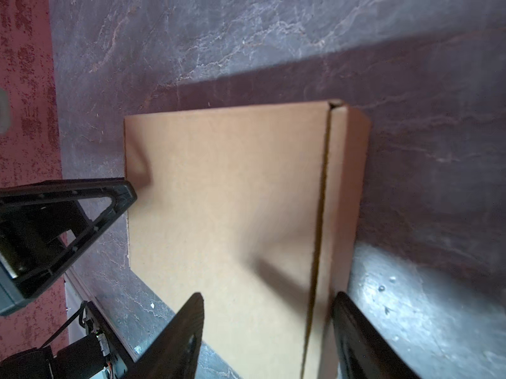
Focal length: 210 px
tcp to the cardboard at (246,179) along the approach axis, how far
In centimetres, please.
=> 3.7 centimetres
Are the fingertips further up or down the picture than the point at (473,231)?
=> down
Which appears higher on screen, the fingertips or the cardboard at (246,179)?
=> the cardboard at (246,179)
